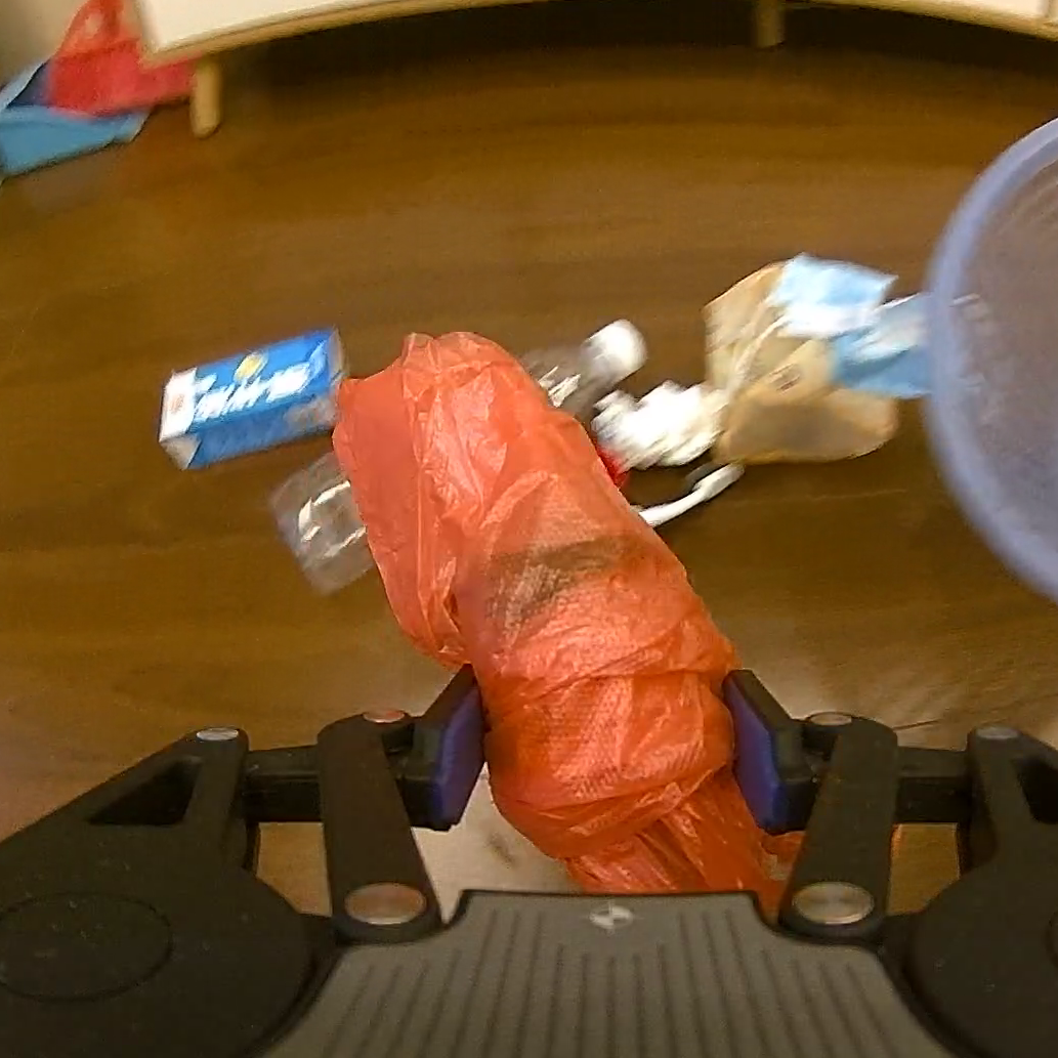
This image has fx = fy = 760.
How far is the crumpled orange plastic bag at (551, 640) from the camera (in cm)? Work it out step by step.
True size ≈ 4.7 cm
Opposite edges: (476, 681), (685, 569)
Apparent size = √((685 - 476)² + (681 - 569)²) = 237 px
Depth = focal length × true size / apparent size = 760 × 4.7 / 237 = 15.1 cm
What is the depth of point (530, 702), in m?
0.13
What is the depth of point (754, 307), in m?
0.43
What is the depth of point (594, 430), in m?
0.44
